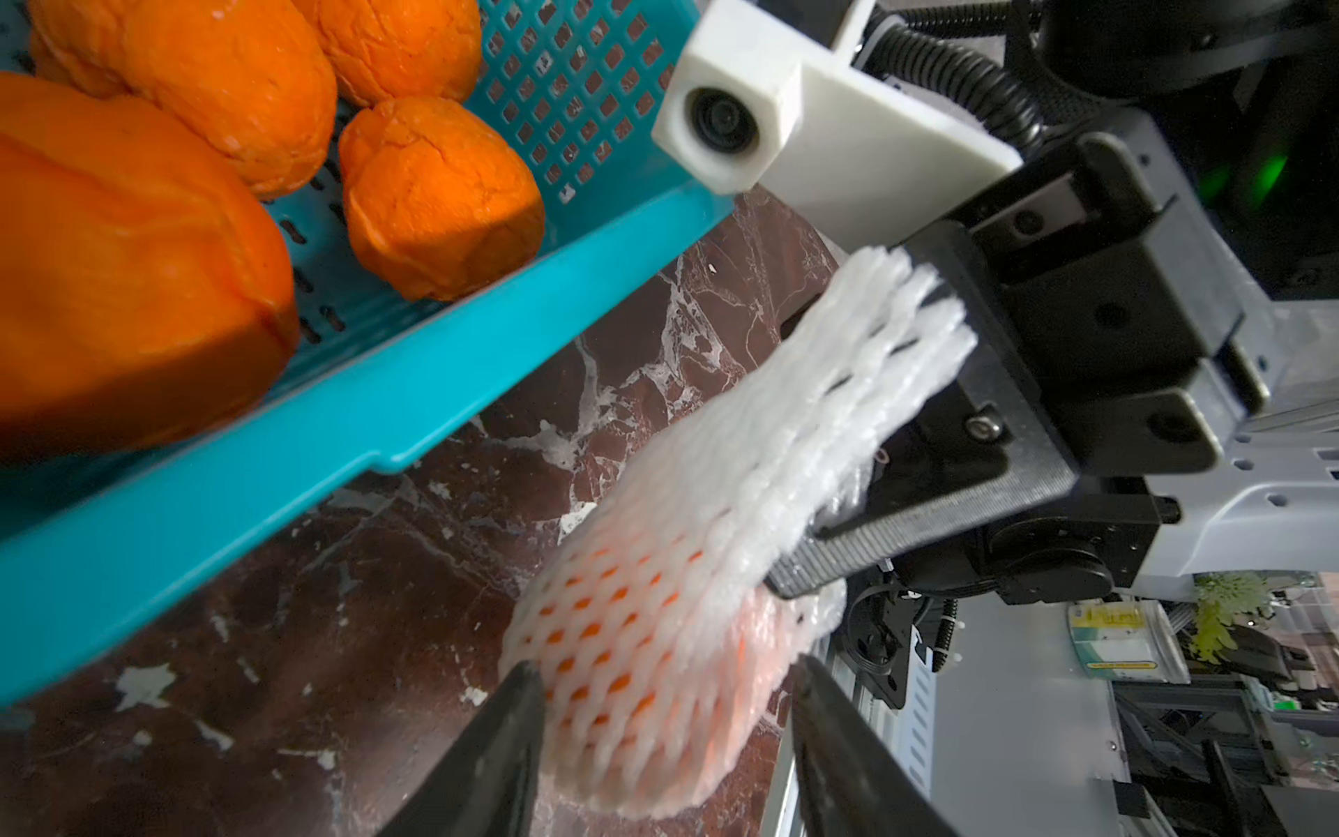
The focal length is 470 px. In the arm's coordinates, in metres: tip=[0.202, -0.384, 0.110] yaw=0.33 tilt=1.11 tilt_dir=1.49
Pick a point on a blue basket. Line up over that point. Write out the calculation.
Blue basket: pixel (362, 426)
Where the gripper would land: (667, 682)
Error right in the picture ≈ -0.064 m
Error up in the picture ≈ 0.030 m
Picture right, in the arm's axes = (cos(yaw), sin(yaw)) = (cos(0.33), sin(0.33)) = (0.946, 0.324)
Picture up, in the arm's axes = (-sin(yaw), cos(yaw)) = (-0.324, 0.946)
Move = error right × picture right + error up × picture up = -0.064 × (0.946, 0.324) + 0.030 × (-0.324, 0.946) = (-0.070, 0.008) m
Goal = tip + move = (0.202, -0.384) + (-0.070, 0.008) = (0.132, -0.376) m
Length of the move = √((-0.070)² + 0.008²) = 0.070 m
Lined up to begin with (within 0.02 m)? 0.070 ≥ 0.02, so no
